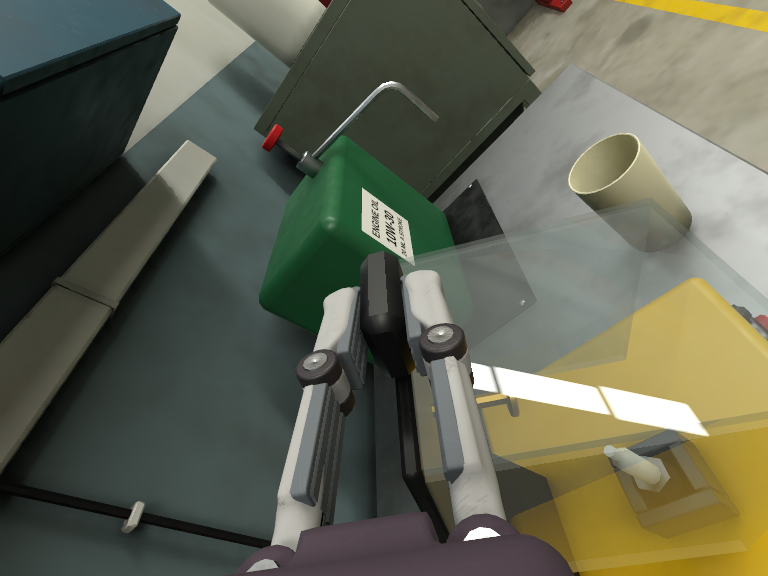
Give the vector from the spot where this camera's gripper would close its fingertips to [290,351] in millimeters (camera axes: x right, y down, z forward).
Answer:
(-174, 106, 621)

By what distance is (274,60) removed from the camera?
1745 millimetres

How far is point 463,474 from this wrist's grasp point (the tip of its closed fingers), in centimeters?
6.3

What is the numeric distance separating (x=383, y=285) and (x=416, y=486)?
2.37 inches

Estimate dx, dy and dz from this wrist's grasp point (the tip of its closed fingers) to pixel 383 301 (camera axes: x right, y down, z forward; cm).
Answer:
(-0.1, -0.8, -0.4)

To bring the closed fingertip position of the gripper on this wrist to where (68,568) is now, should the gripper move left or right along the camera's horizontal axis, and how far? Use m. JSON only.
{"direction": "left", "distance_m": 0.302}

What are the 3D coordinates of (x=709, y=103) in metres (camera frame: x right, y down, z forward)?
(1.278, -0.725, 1.592)

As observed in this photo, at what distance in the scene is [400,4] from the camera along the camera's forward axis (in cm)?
90.2

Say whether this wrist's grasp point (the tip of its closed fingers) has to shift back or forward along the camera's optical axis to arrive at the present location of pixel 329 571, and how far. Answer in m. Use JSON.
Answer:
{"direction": "back", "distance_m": 0.076}

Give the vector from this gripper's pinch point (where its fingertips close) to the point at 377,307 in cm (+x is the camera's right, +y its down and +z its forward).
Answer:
(-0.2, -0.6, -0.5)

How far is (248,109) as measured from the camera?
127.3cm

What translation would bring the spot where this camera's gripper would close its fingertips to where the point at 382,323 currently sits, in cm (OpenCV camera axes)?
(-0.1, -0.1, -0.8)

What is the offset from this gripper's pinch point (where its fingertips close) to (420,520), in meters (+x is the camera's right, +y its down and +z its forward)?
(0.005, 0.022, -0.070)

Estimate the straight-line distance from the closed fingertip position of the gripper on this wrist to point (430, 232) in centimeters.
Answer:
63.0

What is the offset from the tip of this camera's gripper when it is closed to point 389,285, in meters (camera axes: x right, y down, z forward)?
(0.001, -0.013, 0.002)

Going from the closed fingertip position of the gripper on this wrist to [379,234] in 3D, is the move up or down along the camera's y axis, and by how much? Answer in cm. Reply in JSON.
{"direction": "up", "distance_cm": 8.9}

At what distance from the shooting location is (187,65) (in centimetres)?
119.6

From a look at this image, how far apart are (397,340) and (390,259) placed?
0.107 feet

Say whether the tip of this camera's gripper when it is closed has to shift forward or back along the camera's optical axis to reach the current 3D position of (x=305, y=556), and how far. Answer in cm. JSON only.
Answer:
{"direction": "back", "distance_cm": 7.1}
